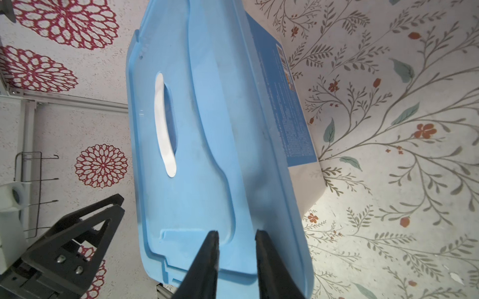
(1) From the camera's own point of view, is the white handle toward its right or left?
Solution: left
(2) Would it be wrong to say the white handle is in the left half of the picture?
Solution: no
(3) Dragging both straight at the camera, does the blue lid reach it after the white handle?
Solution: no
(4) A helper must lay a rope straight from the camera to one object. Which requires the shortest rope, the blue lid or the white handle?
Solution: the blue lid
